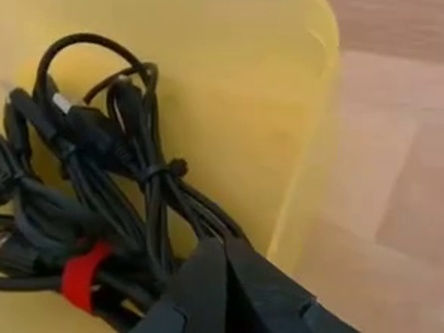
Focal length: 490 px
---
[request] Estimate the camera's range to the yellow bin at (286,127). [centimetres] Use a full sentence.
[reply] From the viewpoint of this photo, the yellow bin at (286,127) is 19.7 cm away.
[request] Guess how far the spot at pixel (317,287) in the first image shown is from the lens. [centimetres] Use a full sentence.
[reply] The image puts the spot at pixel (317,287) in the first image shown at a depth of 18.0 cm.
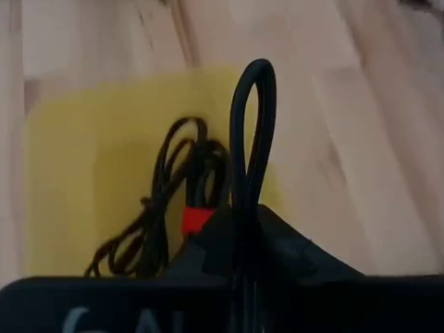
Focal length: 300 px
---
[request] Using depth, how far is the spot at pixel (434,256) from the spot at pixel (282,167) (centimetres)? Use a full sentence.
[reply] A string stretched from the spot at pixel (434,256) to the spot at pixel (282,167) would measure 11.6 cm.
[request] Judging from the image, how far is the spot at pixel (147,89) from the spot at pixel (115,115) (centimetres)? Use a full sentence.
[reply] The 3D distance between the spot at pixel (147,89) and the spot at pixel (115,115) comes to 3.2 cm.
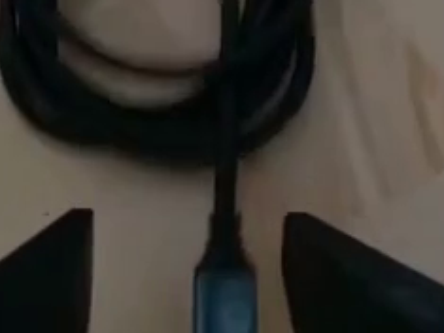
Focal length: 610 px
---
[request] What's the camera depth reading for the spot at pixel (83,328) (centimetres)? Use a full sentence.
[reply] The camera is separated from the spot at pixel (83,328) by 9.3 cm.
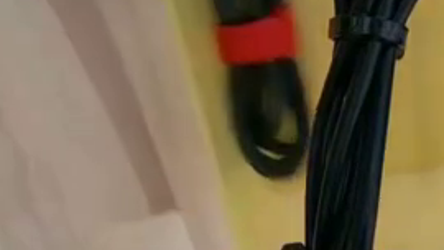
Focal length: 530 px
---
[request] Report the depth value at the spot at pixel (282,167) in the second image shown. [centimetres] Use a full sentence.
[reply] In camera coordinates, the spot at pixel (282,167) in the second image shown has a depth of 21.7 cm.
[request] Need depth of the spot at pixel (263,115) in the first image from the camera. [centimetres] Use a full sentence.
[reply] Seen from the camera, the spot at pixel (263,115) in the first image lies at a depth of 20.1 cm.
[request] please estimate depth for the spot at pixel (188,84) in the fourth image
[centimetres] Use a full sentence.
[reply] The spot at pixel (188,84) in the fourth image has a depth from the camera of 23.0 cm.
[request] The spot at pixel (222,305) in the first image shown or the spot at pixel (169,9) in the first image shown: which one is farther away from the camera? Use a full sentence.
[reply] Between the spot at pixel (222,305) in the first image shown and the spot at pixel (169,9) in the first image shown, the greater distance from the camera belongs to the spot at pixel (169,9) in the first image shown.
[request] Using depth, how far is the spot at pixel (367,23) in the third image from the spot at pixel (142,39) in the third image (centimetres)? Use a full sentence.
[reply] A string stretched from the spot at pixel (367,23) in the third image to the spot at pixel (142,39) in the third image would measure 5.7 cm.
